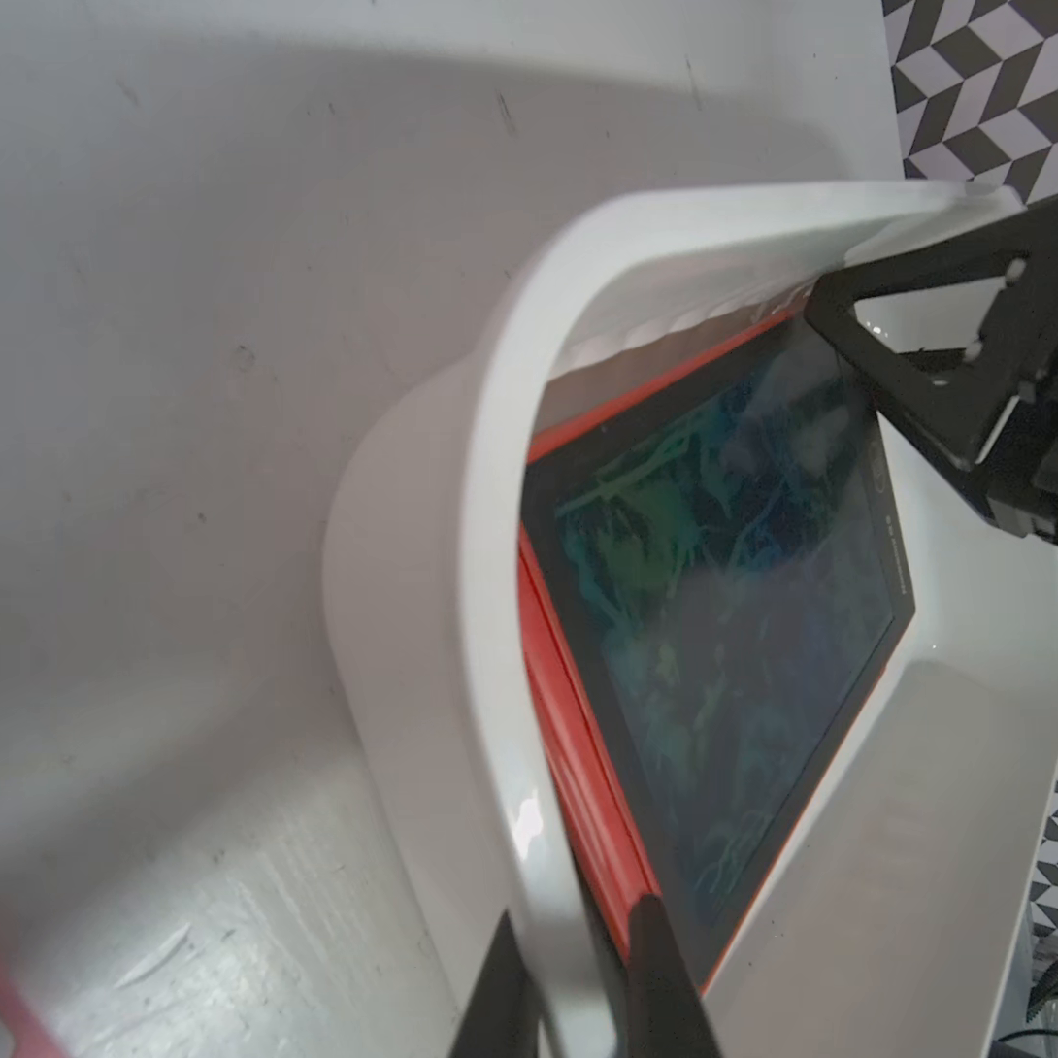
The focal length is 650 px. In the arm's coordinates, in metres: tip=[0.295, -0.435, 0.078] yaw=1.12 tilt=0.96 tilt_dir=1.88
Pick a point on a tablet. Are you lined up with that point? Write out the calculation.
Tablet: pixel (715, 589)
Where the gripper would land if lowered vertically: (334, 865)
Offset right in the picture ≈ 0.073 m
Offset up in the picture ≈ 0.056 m
Picture right, in the arm's axes = (cos(yaw), sin(yaw)) = (cos(1.12), sin(1.12)) = (0.436, 0.900)
Picture up, in the arm's axes = (-sin(yaw), cos(yaw)) = (-0.900, 0.436)
Move = offset right * picture right + offset up * picture up = 0.073 * (0.436, 0.900) + 0.056 * (-0.900, 0.436) = (-0.019, 0.090) m
Target = tip + move = (0.295, -0.435) + (-0.019, 0.090) = (0.276, -0.345) m
Length of the move = sqrt((-0.019)^2 + 0.090^2) = 0.092 m
Lined up (within 0.02 m)? 0.092 >= 0.02, so no
